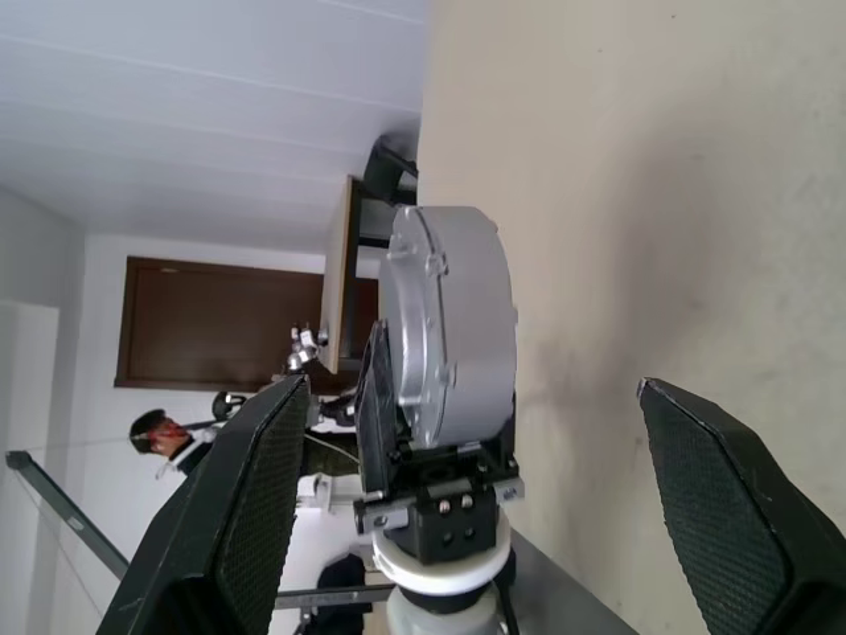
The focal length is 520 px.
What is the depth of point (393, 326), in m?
0.18
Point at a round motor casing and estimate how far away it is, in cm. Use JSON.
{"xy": [447, 310], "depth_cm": 15.7}
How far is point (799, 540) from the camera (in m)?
0.06
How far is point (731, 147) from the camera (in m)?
0.20
